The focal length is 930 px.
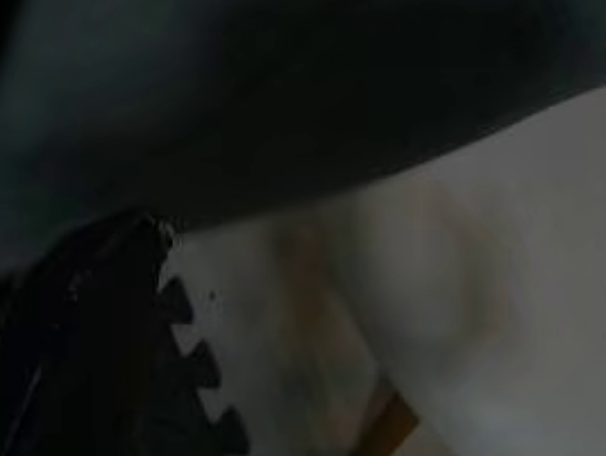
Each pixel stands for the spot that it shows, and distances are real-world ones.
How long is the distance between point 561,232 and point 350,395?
1.439 feet

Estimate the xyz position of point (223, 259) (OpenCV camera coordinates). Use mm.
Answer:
(-63, 24, 755)

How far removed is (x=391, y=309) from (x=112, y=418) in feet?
0.694

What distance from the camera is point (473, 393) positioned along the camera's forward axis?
29.4cm

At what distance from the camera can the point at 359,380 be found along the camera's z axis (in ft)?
2.361

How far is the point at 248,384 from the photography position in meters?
0.716

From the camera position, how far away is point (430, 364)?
297 mm

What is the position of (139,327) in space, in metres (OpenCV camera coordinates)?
(-0.018, 0.011, 0.107)

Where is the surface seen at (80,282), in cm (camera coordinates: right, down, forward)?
(-2.1, 0.5, 8.9)

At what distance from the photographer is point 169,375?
714 mm

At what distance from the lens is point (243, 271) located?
74.8 centimetres

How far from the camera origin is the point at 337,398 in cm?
71.6

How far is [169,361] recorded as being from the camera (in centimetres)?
71.8

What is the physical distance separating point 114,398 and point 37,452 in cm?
1.9

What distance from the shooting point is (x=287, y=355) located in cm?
72.4
